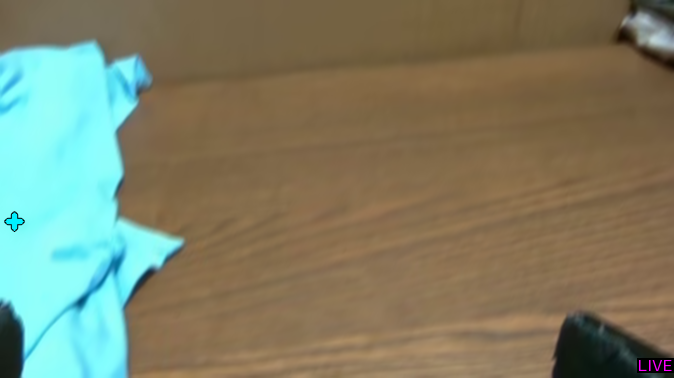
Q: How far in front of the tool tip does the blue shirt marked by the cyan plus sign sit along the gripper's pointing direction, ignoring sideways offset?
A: 24.7 cm forward.
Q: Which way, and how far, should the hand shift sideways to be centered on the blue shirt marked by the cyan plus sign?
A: Maybe 19.1 cm to the left.
